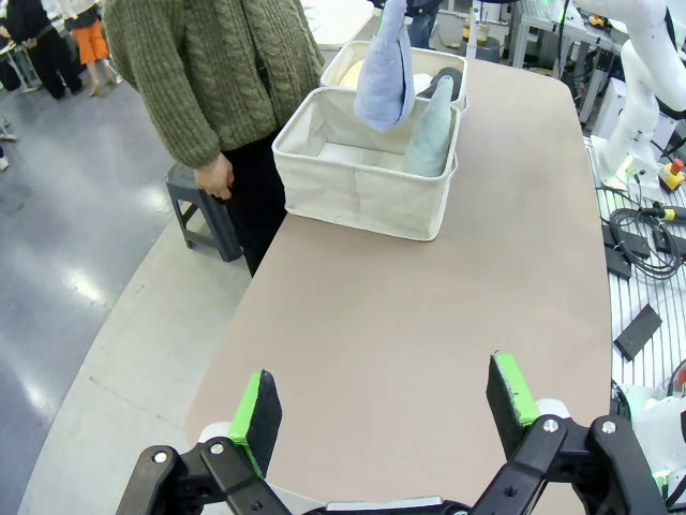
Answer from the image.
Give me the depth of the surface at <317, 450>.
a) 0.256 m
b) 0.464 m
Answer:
b) 0.464 m
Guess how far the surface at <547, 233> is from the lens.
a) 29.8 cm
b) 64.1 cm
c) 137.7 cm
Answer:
b) 64.1 cm
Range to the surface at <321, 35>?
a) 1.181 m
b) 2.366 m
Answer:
a) 1.181 m
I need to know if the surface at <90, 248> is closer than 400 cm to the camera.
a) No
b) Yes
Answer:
b) Yes
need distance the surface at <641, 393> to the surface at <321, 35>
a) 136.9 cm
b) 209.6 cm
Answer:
a) 136.9 cm
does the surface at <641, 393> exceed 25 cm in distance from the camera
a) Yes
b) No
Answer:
a) Yes
